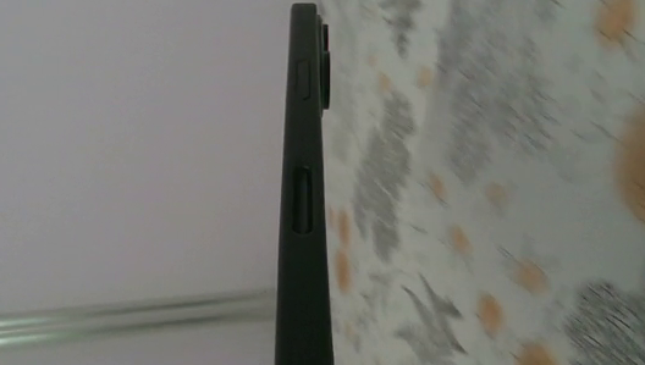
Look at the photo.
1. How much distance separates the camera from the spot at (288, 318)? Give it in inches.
roughly 3.3 in
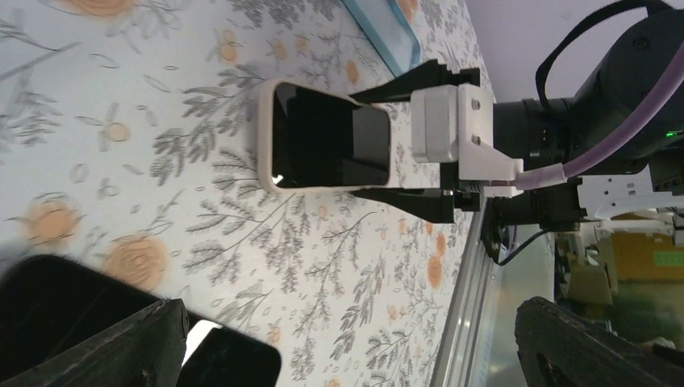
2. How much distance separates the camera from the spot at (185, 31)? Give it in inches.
roughly 7.8 in
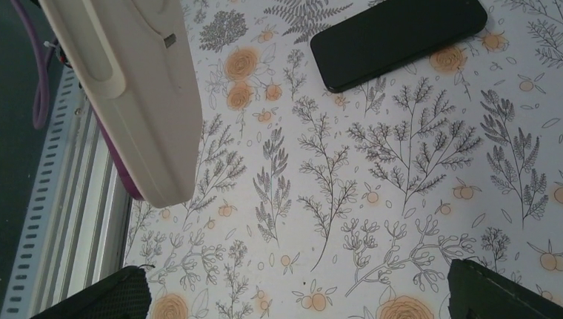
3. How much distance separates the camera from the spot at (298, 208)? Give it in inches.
roughly 10.9 in
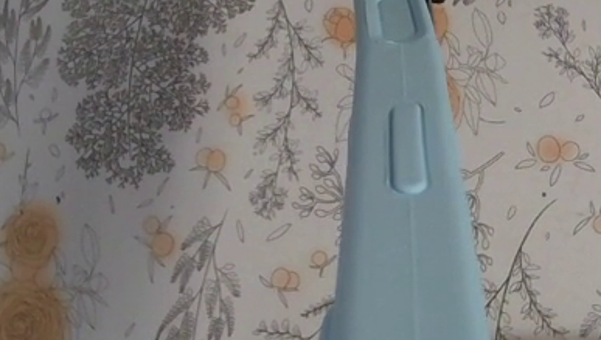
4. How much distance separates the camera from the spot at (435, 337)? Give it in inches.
roughly 2.4 in
